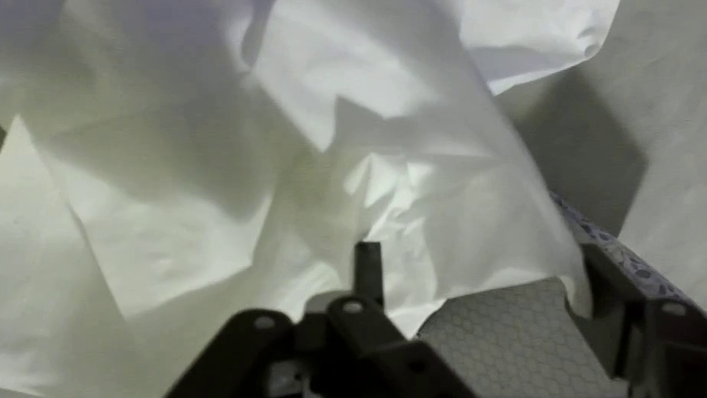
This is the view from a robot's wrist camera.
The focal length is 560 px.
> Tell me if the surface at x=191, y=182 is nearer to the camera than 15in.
yes
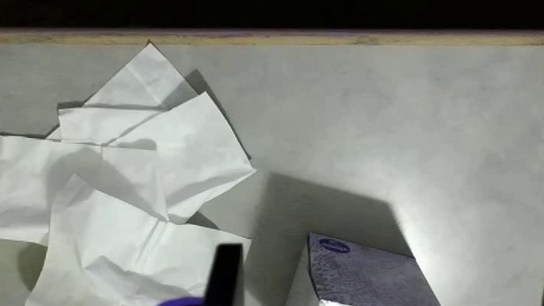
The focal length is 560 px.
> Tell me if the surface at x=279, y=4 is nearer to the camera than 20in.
no
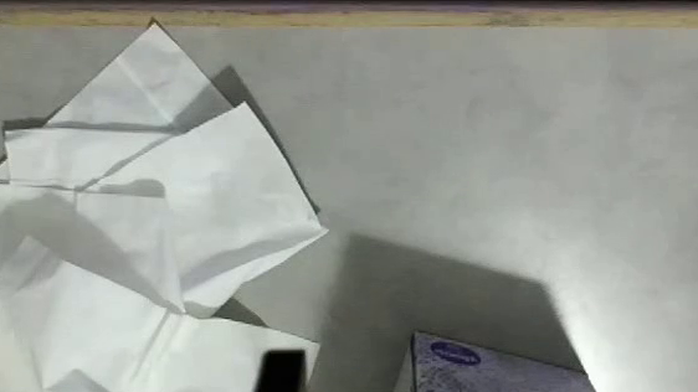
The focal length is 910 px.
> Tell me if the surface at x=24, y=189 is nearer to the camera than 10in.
no
